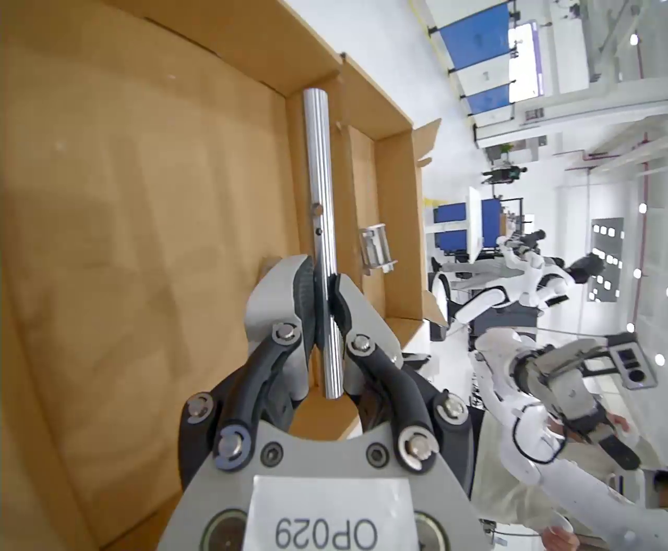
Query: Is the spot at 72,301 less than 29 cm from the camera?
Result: yes
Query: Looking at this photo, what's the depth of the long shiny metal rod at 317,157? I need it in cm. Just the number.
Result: 12.1
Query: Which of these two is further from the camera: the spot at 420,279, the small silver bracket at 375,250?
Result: spot at 420,279
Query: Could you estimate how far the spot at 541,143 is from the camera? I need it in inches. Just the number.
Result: 201.2
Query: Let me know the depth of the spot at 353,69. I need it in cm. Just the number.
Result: 22.2
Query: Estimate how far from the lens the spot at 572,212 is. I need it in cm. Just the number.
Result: 513.0
